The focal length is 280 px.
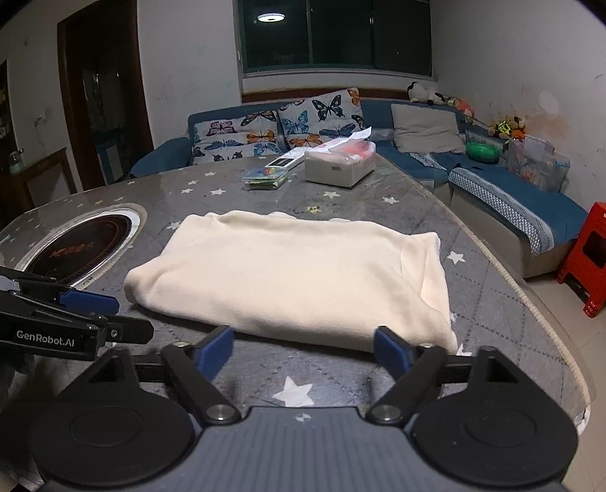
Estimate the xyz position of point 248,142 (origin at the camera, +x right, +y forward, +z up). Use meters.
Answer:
(-0.367, 1.760, 0.804)

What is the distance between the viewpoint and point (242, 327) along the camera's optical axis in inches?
7.77

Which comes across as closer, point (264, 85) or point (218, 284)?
point (218, 284)

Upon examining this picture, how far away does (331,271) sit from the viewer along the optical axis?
22.6cm

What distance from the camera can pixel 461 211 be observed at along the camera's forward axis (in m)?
1.468

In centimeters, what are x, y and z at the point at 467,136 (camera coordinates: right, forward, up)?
(139.6, 192.2, 106.3)

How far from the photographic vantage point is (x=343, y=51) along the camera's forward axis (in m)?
2.254

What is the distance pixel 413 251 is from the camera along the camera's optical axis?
0.249 m

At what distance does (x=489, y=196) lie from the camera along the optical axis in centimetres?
119.8

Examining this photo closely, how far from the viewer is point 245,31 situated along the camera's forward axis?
2016 millimetres

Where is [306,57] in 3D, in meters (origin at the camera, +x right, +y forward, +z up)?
(0.043, 2.266, 2.039)

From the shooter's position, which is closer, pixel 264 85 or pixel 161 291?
pixel 161 291

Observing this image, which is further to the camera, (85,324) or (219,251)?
(219,251)

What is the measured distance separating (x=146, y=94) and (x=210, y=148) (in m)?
0.848

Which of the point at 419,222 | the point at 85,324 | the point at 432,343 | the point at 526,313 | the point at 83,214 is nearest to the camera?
the point at 85,324

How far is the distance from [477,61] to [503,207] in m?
1.708

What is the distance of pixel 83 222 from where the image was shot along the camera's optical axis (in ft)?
1.412

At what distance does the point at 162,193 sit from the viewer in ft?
1.583

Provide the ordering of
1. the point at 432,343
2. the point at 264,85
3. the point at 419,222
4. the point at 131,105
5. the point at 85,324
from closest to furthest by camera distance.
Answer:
the point at 85,324, the point at 432,343, the point at 419,222, the point at 264,85, the point at 131,105

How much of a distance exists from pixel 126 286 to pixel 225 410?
21.7 cm

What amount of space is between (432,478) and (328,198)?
1.279 ft

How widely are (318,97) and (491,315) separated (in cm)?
198.2

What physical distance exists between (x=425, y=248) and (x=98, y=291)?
0.350m
